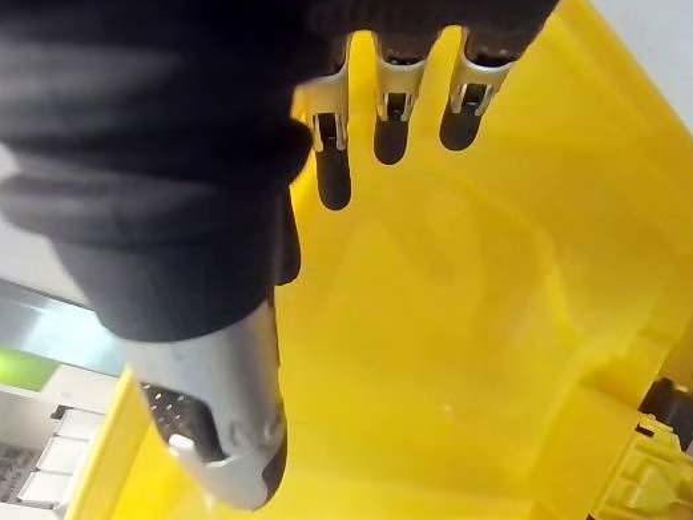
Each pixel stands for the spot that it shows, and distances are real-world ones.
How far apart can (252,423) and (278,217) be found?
0.036 meters

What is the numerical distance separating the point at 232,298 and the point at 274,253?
0.035 feet

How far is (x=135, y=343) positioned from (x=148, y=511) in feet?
0.476

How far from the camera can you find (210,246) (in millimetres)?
54

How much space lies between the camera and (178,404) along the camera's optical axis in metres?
0.063

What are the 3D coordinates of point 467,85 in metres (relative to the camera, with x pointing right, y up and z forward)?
(0.040, 0.058, 0.134)

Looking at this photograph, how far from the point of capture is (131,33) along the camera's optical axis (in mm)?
38

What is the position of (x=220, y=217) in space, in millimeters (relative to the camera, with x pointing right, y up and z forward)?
(-17, 6, 52)

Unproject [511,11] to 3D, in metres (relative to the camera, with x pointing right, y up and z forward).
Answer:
(0.029, 0.044, 0.072)

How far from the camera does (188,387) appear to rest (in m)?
0.063

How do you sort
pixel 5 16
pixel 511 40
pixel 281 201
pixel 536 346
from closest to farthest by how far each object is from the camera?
pixel 5 16 < pixel 281 201 < pixel 511 40 < pixel 536 346

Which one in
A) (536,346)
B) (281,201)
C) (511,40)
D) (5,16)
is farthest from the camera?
(536,346)

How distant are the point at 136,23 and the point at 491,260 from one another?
0.238 metres

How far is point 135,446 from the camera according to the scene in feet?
0.477

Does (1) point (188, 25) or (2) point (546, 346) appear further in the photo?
(2) point (546, 346)

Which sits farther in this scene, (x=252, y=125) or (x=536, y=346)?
(x=536, y=346)

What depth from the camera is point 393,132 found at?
16.5cm

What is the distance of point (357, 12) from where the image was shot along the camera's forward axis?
0.206 feet

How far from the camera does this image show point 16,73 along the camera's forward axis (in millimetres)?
40

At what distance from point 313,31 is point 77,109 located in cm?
3.1

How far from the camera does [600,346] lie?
1.033 feet

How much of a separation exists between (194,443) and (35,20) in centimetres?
6.2
